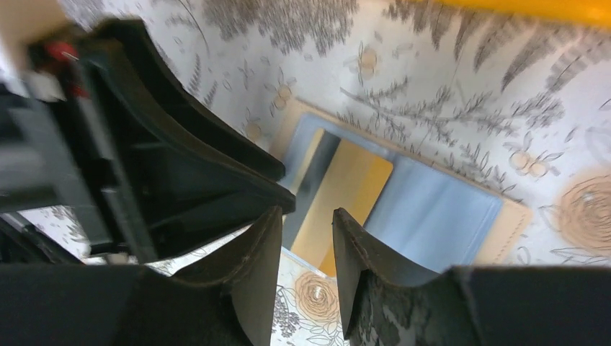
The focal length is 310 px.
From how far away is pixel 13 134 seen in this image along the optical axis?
11.7cm

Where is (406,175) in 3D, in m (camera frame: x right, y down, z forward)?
(0.060, -0.001, 0.193)

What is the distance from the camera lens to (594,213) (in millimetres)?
161

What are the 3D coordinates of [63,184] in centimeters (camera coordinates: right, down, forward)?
(-9.6, 0.3, 12.1)

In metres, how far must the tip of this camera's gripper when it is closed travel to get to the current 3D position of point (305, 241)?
0.077

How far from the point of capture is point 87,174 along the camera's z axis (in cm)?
12.2

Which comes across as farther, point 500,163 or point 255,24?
point 255,24

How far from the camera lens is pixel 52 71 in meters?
0.102

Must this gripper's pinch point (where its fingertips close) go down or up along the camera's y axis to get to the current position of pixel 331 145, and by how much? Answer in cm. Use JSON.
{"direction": "up", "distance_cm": 3.9}

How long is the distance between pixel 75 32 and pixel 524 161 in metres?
0.221

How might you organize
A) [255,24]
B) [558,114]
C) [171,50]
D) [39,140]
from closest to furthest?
[39,140], [558,114], [255,24], [171,50]

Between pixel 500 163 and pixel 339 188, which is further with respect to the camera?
pixel 339 188

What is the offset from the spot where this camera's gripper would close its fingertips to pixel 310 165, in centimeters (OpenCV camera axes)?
(0.2, -2.6, 6.5)

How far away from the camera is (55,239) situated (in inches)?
12.88

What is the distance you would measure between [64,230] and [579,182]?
1.412ft

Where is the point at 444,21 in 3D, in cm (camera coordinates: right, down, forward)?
(7.8, -8.9, 17.8)

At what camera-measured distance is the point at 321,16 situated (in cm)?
20.3

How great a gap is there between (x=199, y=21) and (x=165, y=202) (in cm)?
15.9

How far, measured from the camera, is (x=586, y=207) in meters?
0.162

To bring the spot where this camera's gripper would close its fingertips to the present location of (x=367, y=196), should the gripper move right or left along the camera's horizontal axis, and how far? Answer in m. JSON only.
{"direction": "right", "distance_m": 0.039}

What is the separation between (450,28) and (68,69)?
0.608 ft

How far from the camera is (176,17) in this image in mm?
245

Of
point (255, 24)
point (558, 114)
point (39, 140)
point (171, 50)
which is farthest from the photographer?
point (171, 50)

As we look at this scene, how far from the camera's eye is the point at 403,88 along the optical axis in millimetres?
189

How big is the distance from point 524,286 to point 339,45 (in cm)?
19.4

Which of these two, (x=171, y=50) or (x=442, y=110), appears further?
(x=171, y=50)

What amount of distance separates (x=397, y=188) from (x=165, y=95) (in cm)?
14.4
